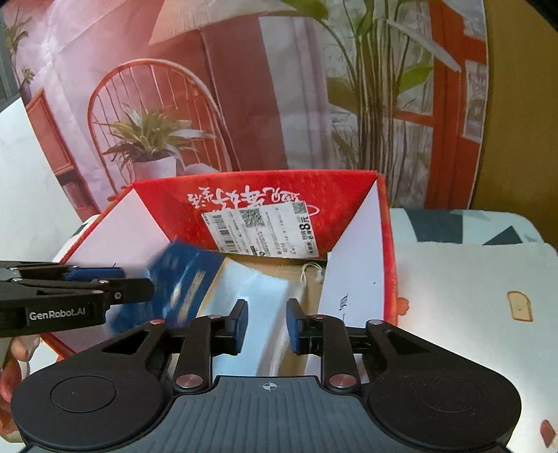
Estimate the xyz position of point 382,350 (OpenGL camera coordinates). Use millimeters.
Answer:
(34, -32, -68)

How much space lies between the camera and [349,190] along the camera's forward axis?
237 mm

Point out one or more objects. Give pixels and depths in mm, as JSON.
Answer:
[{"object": "red cardboard box", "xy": [264, 177], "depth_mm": 256}, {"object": "pale blue flat packet", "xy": [254, 289], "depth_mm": 293}]

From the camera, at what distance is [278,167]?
529mm

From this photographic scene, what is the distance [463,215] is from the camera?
34.5 centimetres

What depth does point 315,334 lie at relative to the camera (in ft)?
0.300

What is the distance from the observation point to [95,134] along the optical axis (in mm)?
553

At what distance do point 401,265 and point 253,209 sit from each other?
0.195 metres

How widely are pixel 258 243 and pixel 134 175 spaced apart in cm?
50.6

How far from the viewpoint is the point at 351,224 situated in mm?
255

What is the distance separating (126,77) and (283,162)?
0.409 metres

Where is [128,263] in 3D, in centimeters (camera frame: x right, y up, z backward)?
(-18.0, -2.6, -30.1)

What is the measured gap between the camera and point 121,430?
35 mm

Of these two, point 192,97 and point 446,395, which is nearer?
point 446,395

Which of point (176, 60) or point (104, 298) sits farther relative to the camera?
point (176, 60)

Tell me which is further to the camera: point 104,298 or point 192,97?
point 192,97

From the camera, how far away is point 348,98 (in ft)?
1.266

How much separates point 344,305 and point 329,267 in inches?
3.42
